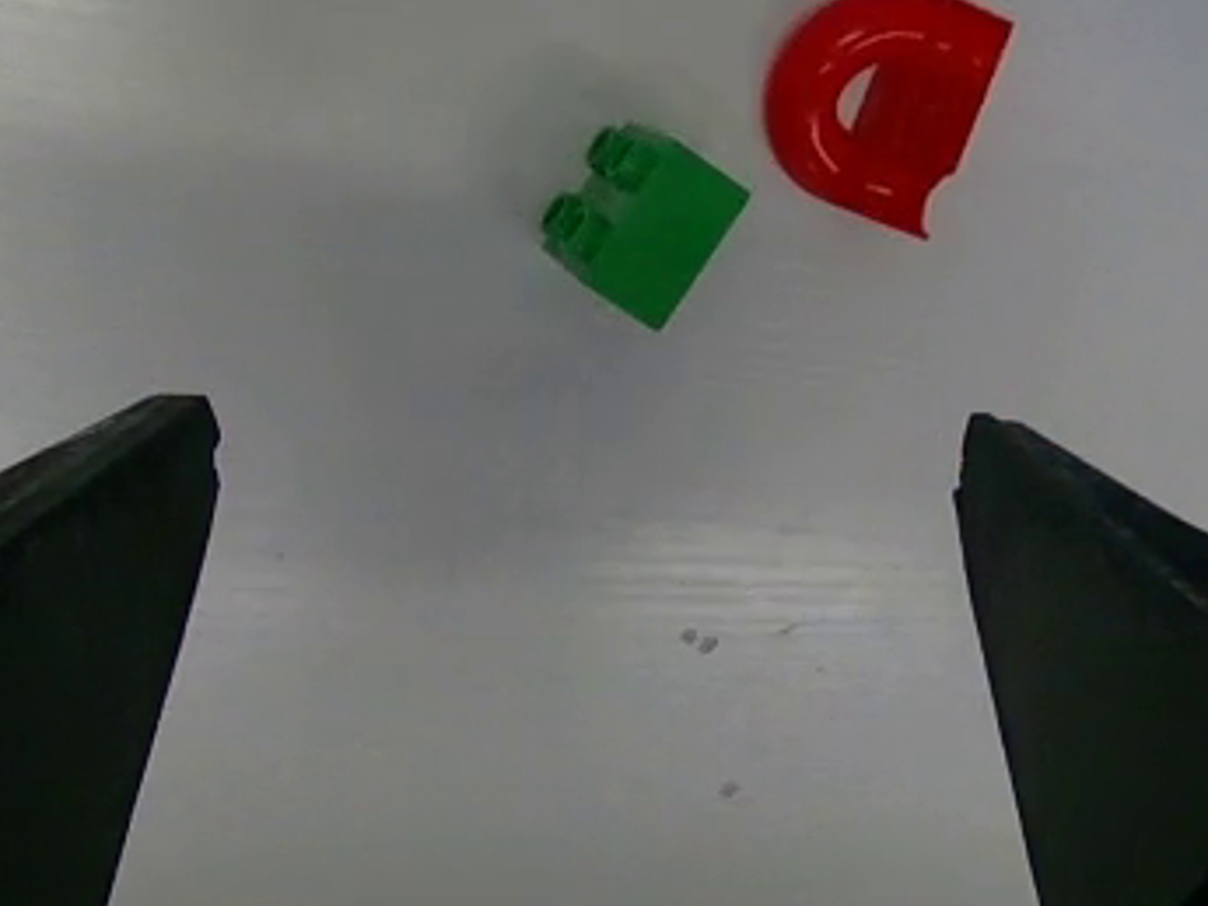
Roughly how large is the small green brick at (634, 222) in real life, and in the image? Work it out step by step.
True size ≈ 3.1 cm
Edges: (591, 289), (684, 149)
Size in pixels = √((684 - 591)² + (289 - 149)²) = 168 px
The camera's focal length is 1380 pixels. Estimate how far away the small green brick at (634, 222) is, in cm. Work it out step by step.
Distance from the camera = focal length · true size / size in pixels = 1380 · 3.1 / 168 = 25.5 cm
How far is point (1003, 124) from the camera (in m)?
0.302
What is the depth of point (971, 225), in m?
0.306
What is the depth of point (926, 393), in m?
0.312
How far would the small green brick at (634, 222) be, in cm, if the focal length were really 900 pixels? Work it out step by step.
Distance from the camera = focal length · true size / size in pixels = 900 · 3.1 / 168 = 16.6 cm
